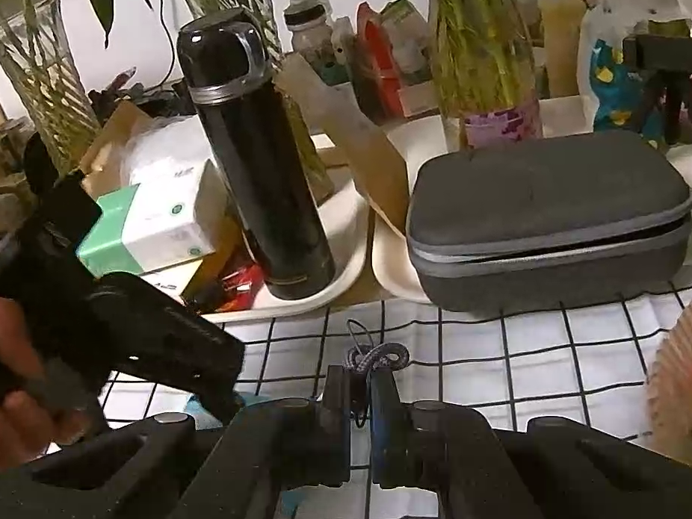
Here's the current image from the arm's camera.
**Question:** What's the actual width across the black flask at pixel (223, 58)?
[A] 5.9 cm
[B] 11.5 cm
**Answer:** A

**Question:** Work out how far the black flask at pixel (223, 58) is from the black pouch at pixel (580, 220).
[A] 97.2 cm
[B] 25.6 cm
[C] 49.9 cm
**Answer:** B

